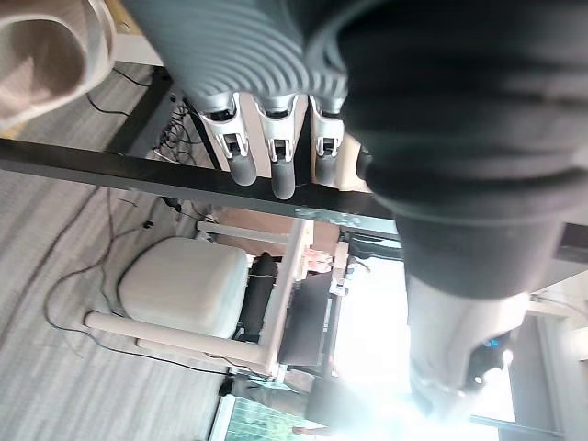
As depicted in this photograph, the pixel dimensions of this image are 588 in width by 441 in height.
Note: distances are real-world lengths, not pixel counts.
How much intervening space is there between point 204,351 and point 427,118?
39.24 inches

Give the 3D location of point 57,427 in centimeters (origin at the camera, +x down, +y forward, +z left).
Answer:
(65.5, 89.9, 80.7)

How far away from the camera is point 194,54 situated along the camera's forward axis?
65mm

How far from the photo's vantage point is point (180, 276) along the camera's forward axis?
1073mm

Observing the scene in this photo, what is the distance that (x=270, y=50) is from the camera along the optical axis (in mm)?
61

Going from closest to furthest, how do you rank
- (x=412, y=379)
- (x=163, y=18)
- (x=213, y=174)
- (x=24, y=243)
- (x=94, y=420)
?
(x=163, y=18), (x=412, y=379), (x=213, y=174), (x=24, y=243), (x=94, y=420)

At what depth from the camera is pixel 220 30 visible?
5.8cm

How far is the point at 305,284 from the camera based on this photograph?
1082 millimetres

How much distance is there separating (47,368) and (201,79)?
46.38 inches

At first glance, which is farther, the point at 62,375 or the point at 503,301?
the point at 62,375

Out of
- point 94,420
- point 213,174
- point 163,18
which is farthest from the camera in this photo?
point 94,420

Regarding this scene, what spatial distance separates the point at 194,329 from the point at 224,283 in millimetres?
196

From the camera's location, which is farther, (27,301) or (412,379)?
(27,301)

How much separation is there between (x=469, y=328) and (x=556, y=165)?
3.9 cm

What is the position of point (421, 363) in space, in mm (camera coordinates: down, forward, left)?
(39, 80, -34)

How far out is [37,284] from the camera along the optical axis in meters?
0.781

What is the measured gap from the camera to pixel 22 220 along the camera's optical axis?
0.720 meters

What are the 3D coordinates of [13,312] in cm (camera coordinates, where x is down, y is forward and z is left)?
(22.3, 72.7, 76.6)

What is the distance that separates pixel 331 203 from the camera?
0.208 meters

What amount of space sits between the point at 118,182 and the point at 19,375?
93.4 centimetres

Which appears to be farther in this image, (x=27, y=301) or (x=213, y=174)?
(x=27, y=301)

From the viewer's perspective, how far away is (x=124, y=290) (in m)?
1.019

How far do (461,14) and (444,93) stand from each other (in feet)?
0.035
